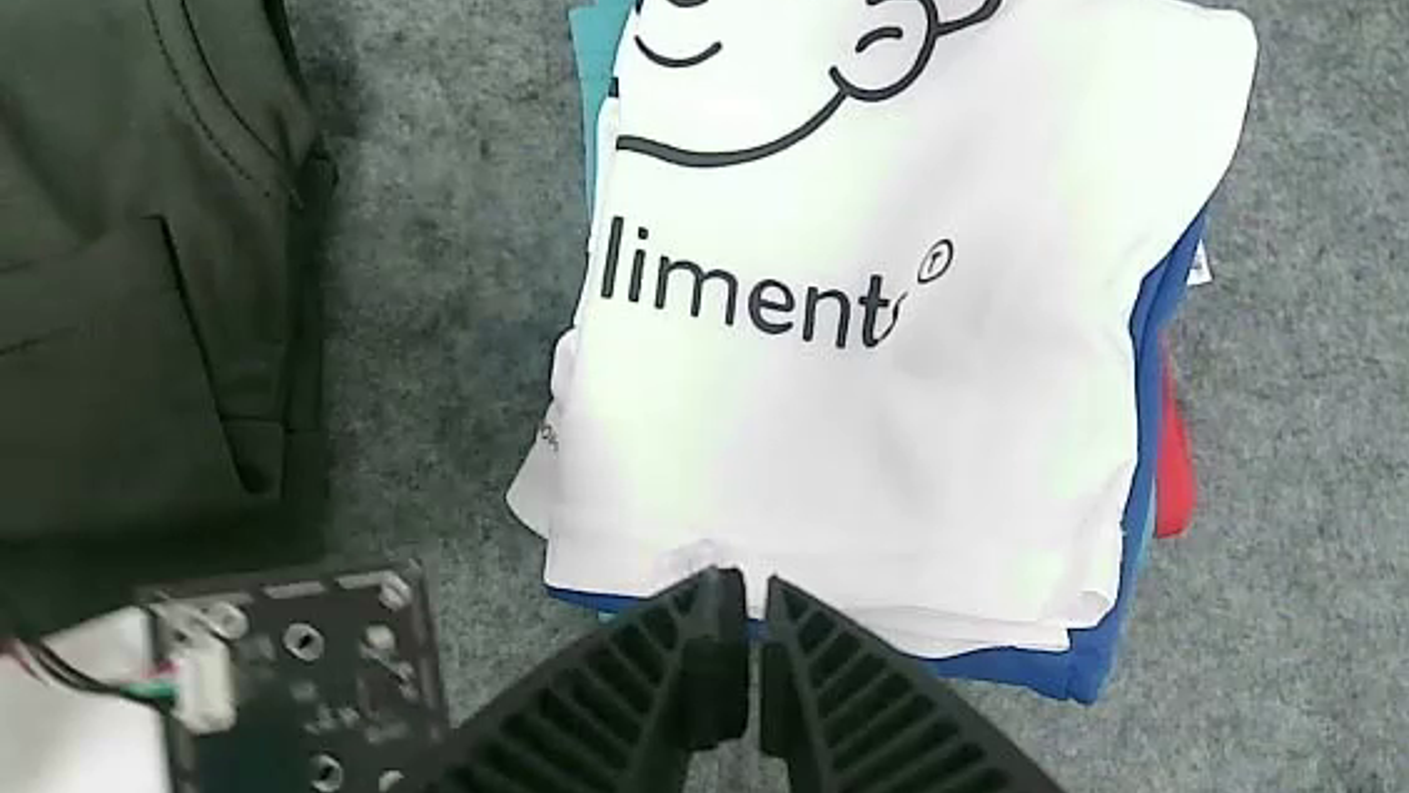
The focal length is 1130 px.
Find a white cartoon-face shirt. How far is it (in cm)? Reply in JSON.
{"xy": [874, 273], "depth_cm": 26.1}
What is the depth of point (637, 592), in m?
0.245
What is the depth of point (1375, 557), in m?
0.351
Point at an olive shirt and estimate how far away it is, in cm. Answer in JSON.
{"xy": [138, 243], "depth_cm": 27.2}
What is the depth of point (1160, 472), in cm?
30.3
